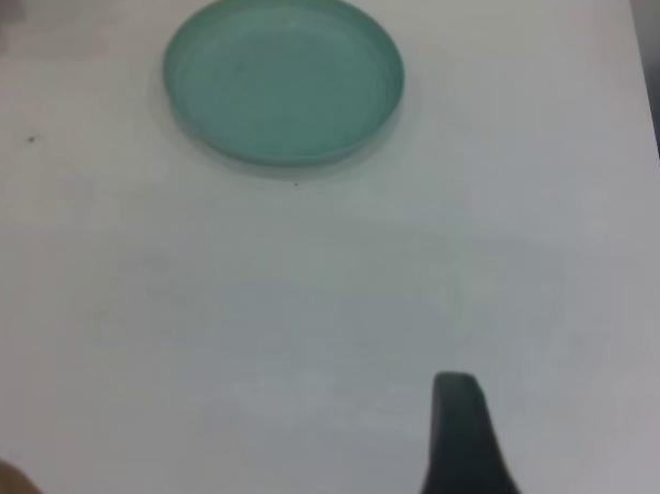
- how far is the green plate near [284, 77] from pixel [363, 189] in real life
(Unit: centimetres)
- Approx. 13.0 cm.
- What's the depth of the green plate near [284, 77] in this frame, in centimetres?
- Approx. 57.7 cm.
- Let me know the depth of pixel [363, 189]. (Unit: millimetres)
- Approx. 530 mm.
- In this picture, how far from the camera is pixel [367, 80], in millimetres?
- Approx. 582 mm.
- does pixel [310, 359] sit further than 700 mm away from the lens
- No.
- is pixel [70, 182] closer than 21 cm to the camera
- No.
